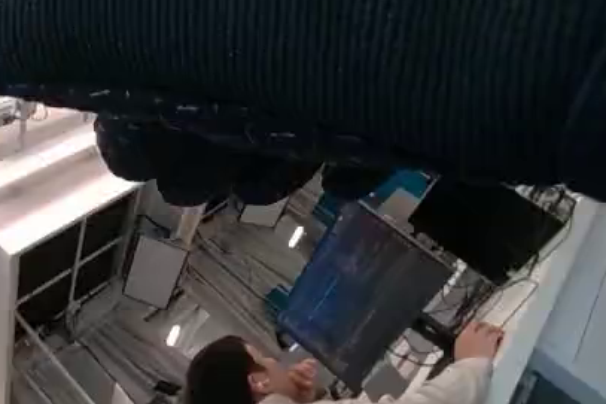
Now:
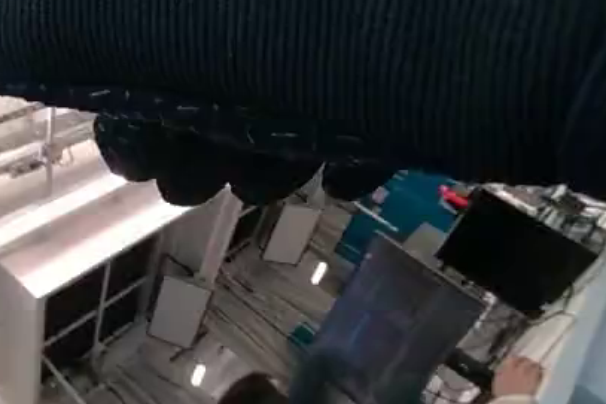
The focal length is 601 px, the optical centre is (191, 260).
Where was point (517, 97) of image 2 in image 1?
on the gripper
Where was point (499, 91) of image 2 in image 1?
on the gripper
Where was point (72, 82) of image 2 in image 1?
on the gripper
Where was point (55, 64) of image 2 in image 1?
on the gripper
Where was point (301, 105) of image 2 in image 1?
on the gripper
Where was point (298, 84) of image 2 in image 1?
on the gripper
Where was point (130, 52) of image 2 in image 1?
on the gripper
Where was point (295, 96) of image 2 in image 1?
on the gripper
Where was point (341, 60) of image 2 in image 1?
on the gripper
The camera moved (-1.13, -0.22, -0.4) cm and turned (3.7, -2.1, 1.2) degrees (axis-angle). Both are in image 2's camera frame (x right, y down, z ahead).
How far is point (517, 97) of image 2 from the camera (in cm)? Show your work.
Match in image 1: it moves with the camera, so can't triangulate
Depth by eye ≈ 5.0 cm
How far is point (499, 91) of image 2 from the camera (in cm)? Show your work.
Match in image 1: it moves with the camera, so can't triangulate
Depth by eye ≈ 5.1 cm
